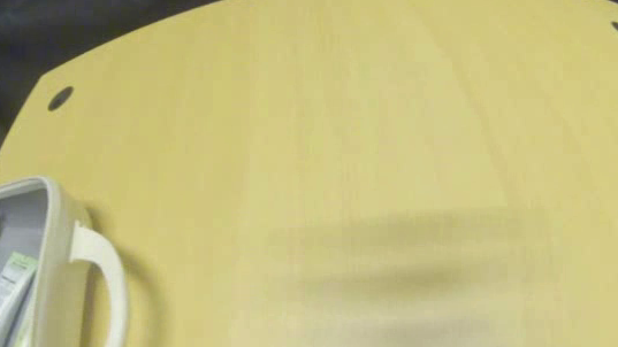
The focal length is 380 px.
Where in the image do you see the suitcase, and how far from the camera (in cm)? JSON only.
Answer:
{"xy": [1, 318], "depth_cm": 23.2}

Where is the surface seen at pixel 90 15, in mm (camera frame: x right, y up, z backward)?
(-386, 389, -575)

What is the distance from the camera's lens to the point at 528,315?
6.91 inches

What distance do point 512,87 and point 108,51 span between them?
1.715ft

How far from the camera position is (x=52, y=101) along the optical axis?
451 millimetres

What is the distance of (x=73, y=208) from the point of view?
23.2 centimetres

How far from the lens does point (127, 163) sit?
12.50 inches

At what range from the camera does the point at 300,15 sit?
1.286 feet

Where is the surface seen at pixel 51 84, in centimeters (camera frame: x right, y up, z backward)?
(-40.3, 20.0, -49.2)

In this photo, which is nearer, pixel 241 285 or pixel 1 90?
pixel 241 285

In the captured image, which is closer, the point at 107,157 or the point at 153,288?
the point at 153,288

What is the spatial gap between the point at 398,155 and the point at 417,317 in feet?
0.41

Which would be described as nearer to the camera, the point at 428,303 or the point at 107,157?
the point at 428,303

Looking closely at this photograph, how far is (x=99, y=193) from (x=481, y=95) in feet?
1.15

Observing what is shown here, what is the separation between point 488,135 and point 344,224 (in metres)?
0.14

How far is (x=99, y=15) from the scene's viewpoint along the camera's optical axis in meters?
0.58

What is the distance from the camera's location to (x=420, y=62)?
1.012 ft

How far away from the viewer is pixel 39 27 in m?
0.57
